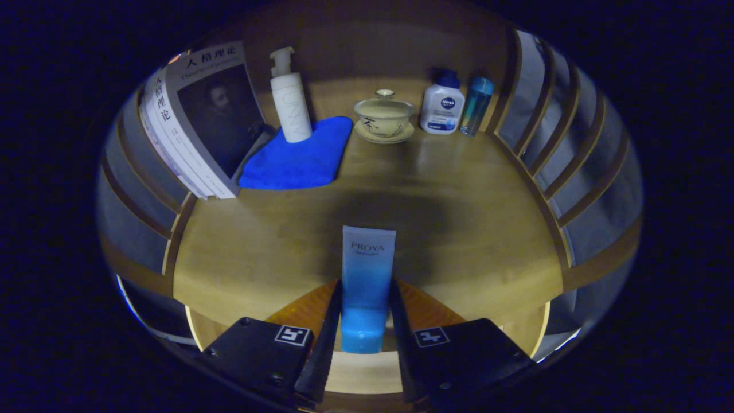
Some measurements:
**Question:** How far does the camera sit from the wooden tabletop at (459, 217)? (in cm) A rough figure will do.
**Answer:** 17cm

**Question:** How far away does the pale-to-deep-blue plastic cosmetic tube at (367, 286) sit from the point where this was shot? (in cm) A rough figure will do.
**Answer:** 11cm

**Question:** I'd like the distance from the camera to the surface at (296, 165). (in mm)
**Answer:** 184mm

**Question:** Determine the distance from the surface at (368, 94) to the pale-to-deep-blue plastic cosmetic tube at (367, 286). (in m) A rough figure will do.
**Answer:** 0.27m

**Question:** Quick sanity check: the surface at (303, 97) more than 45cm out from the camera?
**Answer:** no

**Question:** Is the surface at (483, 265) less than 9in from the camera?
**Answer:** yes

